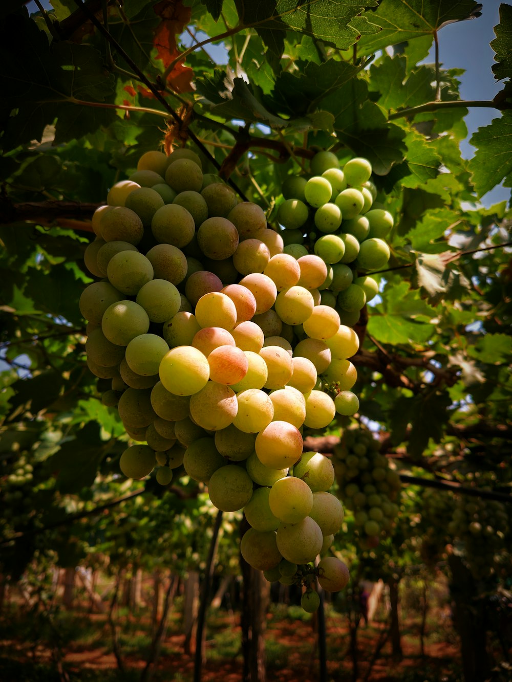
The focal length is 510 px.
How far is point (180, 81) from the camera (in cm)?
37.0
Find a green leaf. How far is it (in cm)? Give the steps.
Location: (364, 126)
Edge pixels: (337, 89), (393, 163)
Apparent size = sqrt((393 - 337)^2 + (163 - 89)^2) = 93 px
Actual size ≈ 6.9 cm
Depth = focal length * actual size / apparent size = 510 * 6.9 / 93 = 37.8 cm
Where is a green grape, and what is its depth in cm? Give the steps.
Location: (214, 407)
Edge pixels: (198, 424), (229, 388)
Apparent size = sqrt((229 - 198)^2 + (424 - 388)^2) = 48 px
Actual size ≈ 2.1 cm
Depth = focal length * actual size / apparent size = 510 * 2.1 / 48 = 22.3 cm
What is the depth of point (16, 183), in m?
0.44
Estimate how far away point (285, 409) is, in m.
0.24
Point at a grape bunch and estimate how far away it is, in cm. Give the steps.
Location: (233, 339)
Edge pixels: (192, 152), (308, 606)
Apparent size = sqrt((308 - 192)^2 + (606 - 152)^2) = 469 px
Actual size ≈ 23.7 cm
Depth = focal length * actual size / apparent size = 510 * 23.7 / 469 = 25.8 cm
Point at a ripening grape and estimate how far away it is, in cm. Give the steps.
Location: (230, 487)
Edge pixels: (224, 511), (236, 464)
Apparent size = sqrt((236 - 224)^2 + (511 - 464)^2) = 49 px
Actual size ≈ 2.1 cm
Depth = focal length * actual size / apparent size = 510 * 2.1 / 49 = 21.9 cm
